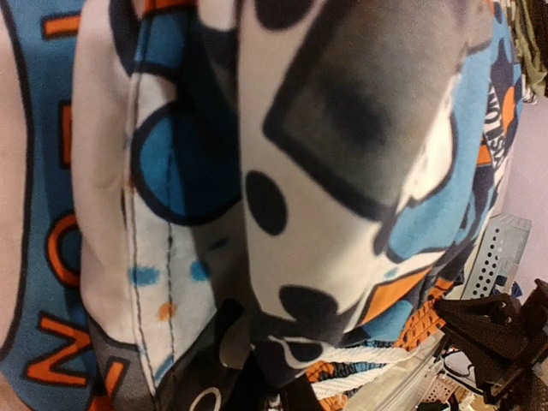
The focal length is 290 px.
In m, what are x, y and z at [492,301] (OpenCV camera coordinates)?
(0.186, 0.085, 0.187)

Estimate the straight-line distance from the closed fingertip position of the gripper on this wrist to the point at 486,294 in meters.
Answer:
0.49

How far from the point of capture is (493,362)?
0.500ft

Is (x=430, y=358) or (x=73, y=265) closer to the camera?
(x=73, y=265)

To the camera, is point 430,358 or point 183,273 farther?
point 430,358

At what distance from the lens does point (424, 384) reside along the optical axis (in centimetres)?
51.8

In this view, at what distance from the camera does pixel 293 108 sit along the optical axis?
4.4 centimetres

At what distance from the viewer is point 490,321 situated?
6.71 inches

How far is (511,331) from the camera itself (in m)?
0.15

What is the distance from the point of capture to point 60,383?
0.203ft

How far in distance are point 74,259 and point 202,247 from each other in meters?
0.04

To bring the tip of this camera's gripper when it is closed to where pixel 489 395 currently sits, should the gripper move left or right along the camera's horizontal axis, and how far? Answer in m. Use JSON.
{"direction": "right", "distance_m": 0.180}

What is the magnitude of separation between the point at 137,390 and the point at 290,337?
4.9cm

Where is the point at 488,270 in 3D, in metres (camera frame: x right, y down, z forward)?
(0.375, 0.119, 0.399)

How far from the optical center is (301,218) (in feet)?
0.17

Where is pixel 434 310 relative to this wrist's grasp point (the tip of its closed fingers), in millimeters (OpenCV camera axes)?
(129, 34, 103)

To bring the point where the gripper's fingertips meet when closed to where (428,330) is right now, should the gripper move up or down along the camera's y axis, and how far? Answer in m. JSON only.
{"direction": "down", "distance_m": 0.043}

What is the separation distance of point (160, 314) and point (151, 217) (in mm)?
26

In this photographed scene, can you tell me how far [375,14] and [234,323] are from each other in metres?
0.09

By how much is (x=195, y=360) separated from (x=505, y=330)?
0.22m

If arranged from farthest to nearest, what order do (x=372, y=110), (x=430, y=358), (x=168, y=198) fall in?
(x=430, y=358) > (x=168, y=198) > (x=372, y=110)

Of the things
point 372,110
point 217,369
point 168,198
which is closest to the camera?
point 372,110

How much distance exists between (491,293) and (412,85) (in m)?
0.53

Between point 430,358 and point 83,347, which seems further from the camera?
point 430,358

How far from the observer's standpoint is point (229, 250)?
0.08m

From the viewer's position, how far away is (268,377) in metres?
0.07

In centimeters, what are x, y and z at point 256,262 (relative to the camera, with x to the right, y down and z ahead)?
(-0.3, 1.3, 6.0)
